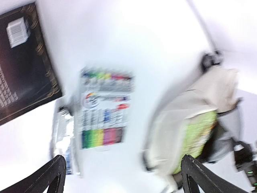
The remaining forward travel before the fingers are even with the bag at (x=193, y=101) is twenty centimetres.
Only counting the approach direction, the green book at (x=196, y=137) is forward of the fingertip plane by nineteen centimetres.
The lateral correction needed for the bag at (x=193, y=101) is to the right.
